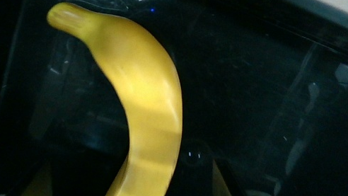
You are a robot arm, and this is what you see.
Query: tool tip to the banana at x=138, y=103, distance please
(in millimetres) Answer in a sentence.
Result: The fingertips are 40 mm from the banana at x=138, y=103.
